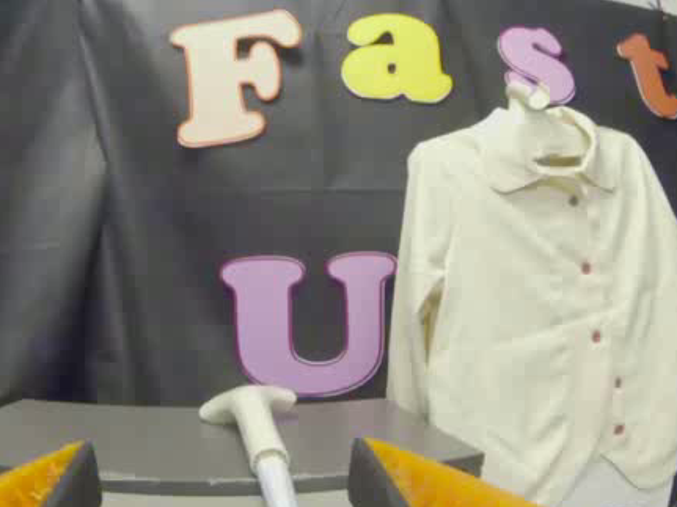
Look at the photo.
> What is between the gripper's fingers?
Nothing clearly gripped; a white T-shaped tool is visible between them.
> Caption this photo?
A cream button-up garment hangs before a dark backdrop decorated with colourful letters.
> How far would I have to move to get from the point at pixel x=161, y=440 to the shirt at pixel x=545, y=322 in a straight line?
45.0 cm
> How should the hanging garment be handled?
Gently, without pulling on the buttons.
